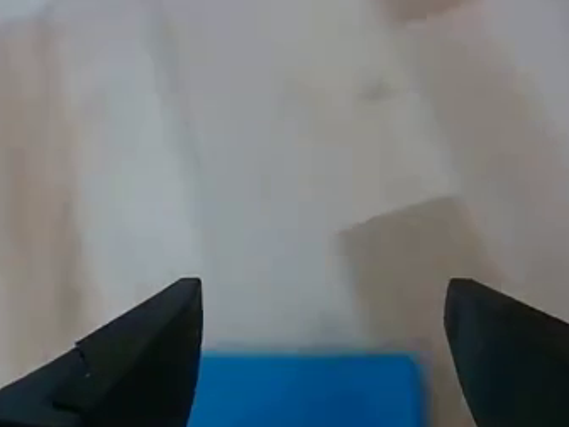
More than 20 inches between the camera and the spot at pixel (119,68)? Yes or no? no
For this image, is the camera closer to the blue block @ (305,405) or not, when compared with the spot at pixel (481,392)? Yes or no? no
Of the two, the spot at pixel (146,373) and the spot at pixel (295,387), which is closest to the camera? the spot at pixel (146,373)
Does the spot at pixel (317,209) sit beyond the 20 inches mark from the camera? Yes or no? no
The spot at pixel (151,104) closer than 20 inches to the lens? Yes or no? yes
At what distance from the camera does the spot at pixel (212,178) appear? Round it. 8 inches
